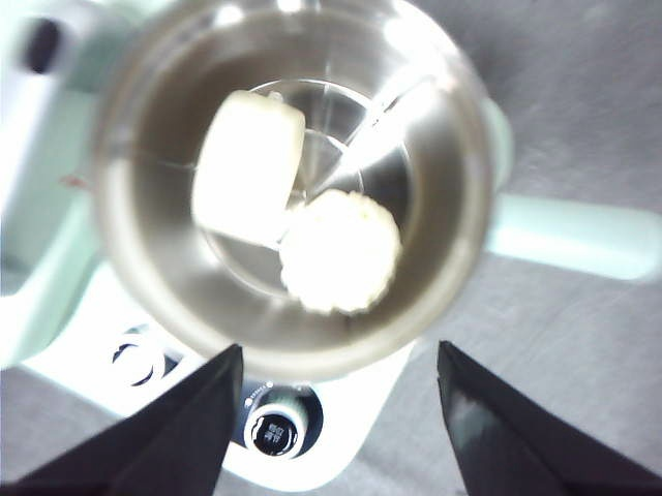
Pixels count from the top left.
To swap the smooth bun at (246, 166) and the steamer, which way should someone at the camera slide the steamer, right or left?
left

Splitting the image down the middle, would the right piece hold less or more of the steamer than the left piece?
more

